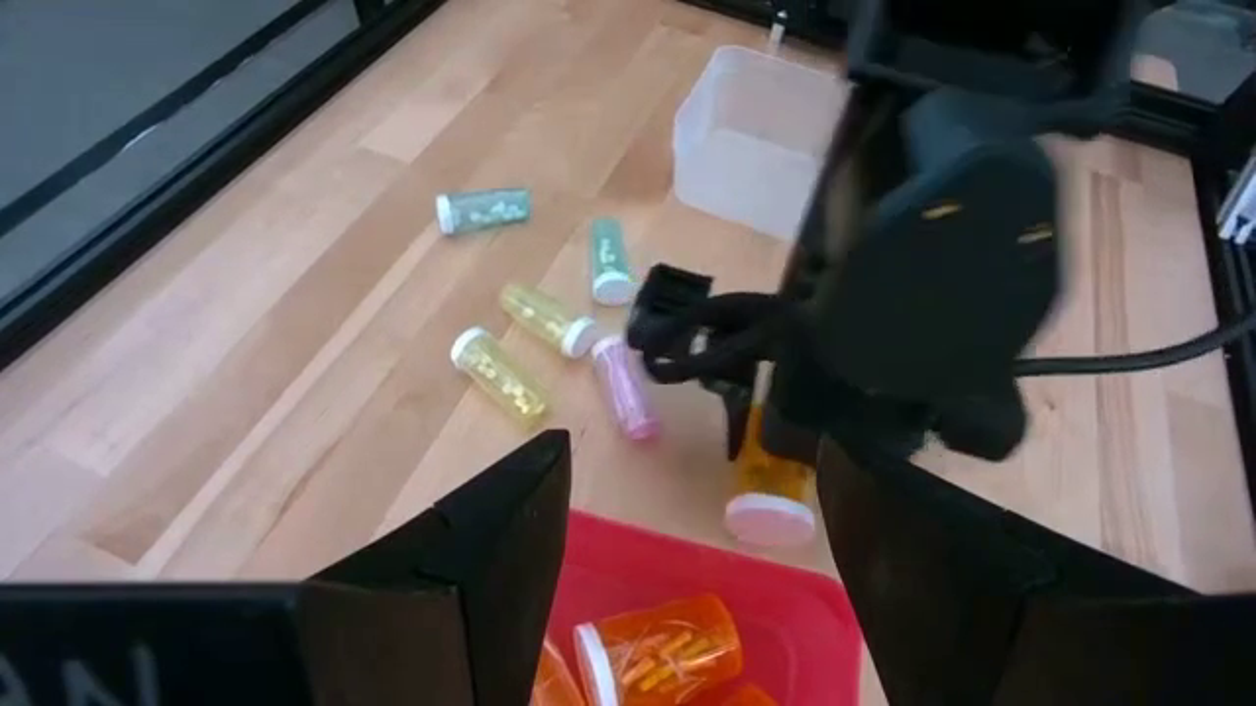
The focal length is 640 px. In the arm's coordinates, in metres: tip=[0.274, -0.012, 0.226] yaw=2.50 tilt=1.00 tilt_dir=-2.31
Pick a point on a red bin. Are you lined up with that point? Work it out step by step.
Red bin: pixel (787, 587)
Going straight down, the gripper lands at: (593, 680)
Error right in the image ≈ 0.087 m
Error up in the image ≈ 0.040 m
Image right, in the arm's axes = (cos(yaw), sin(yaw)) = (cos(2.50), sin(2.50)) = (-0.801, 0.598)
Image up, in the arm's axes = (-sin(yaw), cos(yaw)) = (-0.598, -0.801)
Move = error right × image right + error up × image up = 0.087 × (-0.801, 0.598) + 0.040 × (-0.598, -0.801) = (-0.094, 0.020) m
Goal = tip + move = (0.274, -0.012) + (-0.094, 0.020) = (0.180, 0.008) m
Distance to move = √((-0.094)² + 0.020²) = 0.096 m
Lined up (within 0.02 m)? 0.096 ≥ 0.02, so no
